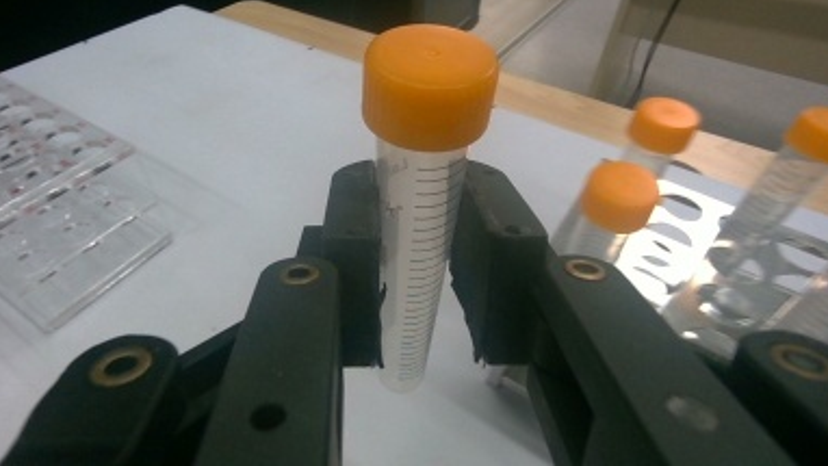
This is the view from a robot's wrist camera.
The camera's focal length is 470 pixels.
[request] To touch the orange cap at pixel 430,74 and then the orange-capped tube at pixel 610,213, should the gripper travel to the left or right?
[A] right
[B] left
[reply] [A] right
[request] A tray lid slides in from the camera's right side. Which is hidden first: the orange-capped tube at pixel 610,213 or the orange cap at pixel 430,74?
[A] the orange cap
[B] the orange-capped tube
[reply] [B] the orange-capped tube
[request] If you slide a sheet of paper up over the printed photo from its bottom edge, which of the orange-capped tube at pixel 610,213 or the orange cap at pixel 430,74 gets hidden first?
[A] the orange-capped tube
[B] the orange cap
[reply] [A] the orange-capped tube
